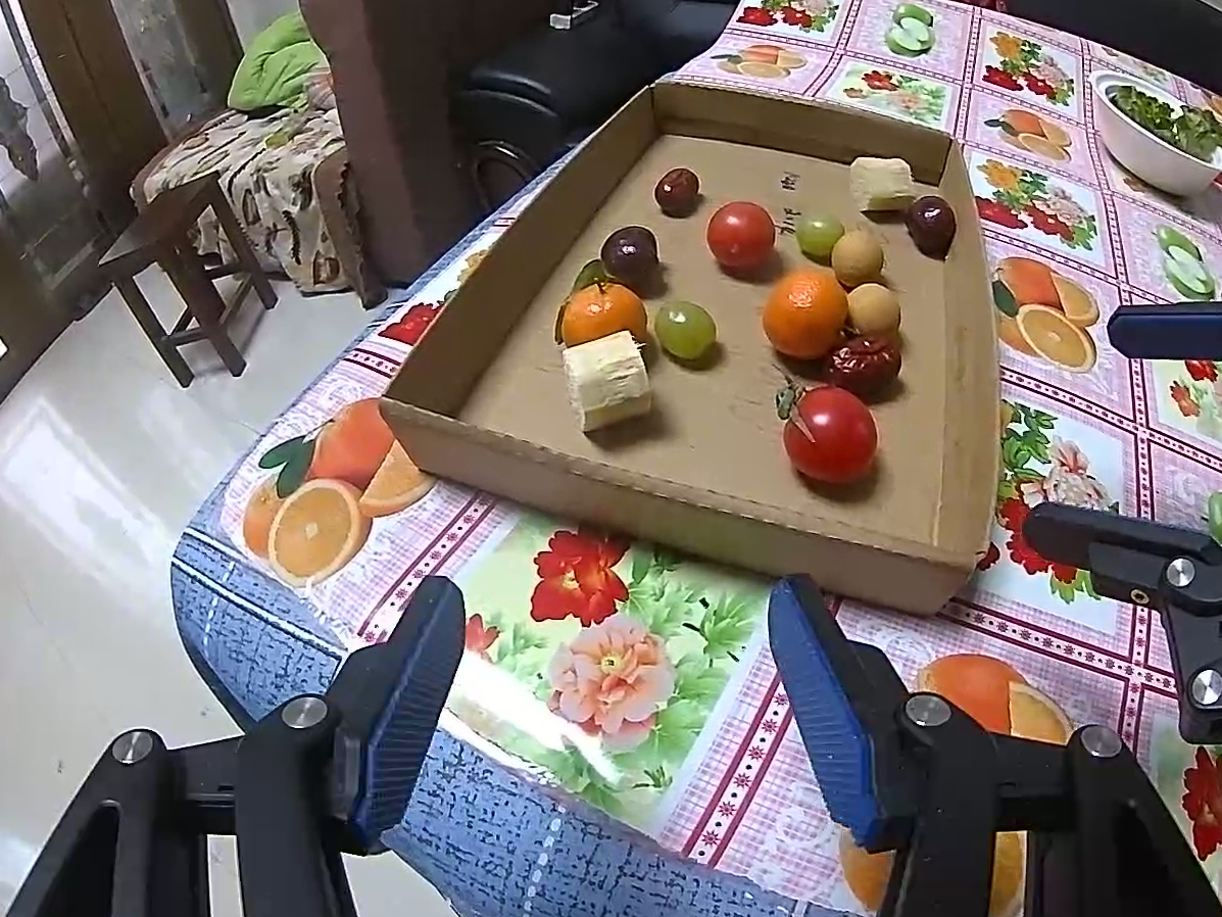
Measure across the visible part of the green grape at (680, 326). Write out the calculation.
True span ≈ 2.5 cm
Edge pixels: (661, 307), (705, 351)
Span in pixels = √((705 − 661)² + (351 − 307)²) = 62 px
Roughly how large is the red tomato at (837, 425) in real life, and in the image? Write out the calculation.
True span ≈ 3.1 cm
Edge pixels: (811, 478), (853, 395)
Span in pixels = √((853 − 811)² + (478 − 395)²) = 93 px
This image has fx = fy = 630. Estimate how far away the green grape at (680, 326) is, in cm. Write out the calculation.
Depth = focal length × true span ÷ span in pixels = 630 × 2.5 ÷ 62 = 25.4 cm
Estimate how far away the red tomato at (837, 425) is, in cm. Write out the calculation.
Depth = focal length × true span ÷ span in pixels = 630 × 3.1 ÷ 93 = 21.0 cm
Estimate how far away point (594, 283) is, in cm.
25.0
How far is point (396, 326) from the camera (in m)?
0.292
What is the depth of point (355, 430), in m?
0.250
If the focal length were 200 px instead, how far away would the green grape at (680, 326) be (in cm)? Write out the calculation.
Depth = focal length × true span ÷ span in pixels = 200 × 2.5 ÷ 62 = 8.1 cm
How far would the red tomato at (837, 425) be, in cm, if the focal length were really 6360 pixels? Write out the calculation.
Depth = focal length × true span ÷ span in pixels = 6360 × 3.1 ÷ 93 = 212.0 cm
